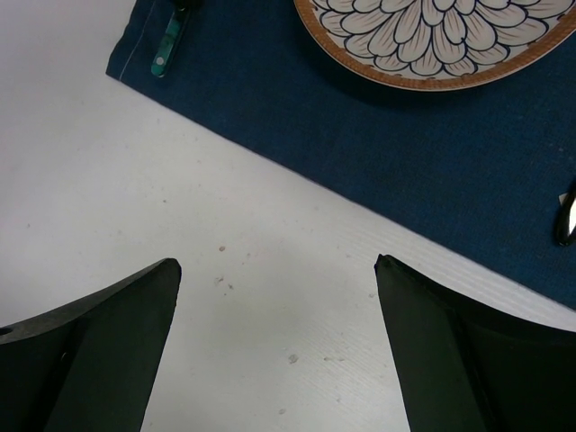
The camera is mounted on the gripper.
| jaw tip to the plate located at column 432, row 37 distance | 20.9 cm |
